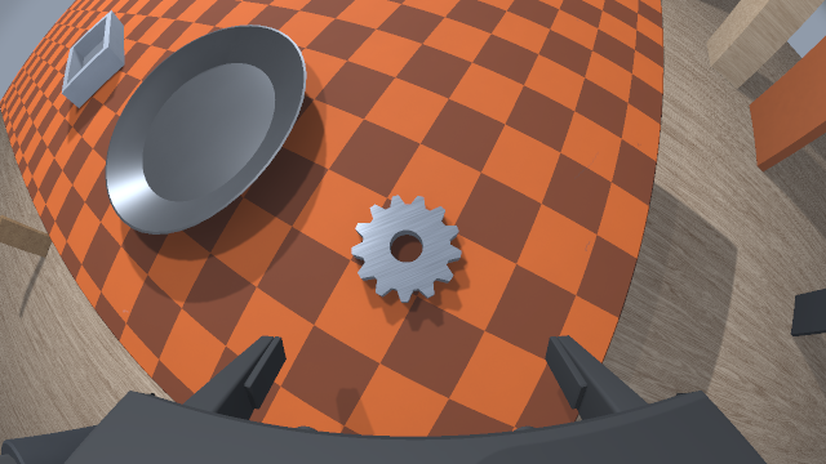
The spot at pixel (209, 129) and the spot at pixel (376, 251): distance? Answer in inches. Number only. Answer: 5
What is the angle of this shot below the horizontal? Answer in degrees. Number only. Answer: 74
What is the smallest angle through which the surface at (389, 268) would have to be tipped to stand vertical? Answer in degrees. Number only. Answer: 90
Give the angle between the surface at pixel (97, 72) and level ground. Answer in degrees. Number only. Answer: 90
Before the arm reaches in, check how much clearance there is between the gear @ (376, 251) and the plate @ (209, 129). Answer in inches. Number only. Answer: 2
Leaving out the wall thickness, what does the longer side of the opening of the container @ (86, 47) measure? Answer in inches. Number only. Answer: 3
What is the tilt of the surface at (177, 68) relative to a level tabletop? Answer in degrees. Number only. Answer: 34
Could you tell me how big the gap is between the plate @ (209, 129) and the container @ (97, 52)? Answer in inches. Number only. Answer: 4
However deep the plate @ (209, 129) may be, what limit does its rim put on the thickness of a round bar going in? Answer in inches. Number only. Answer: 6
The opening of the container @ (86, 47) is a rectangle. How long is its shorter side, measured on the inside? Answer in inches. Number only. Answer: 2
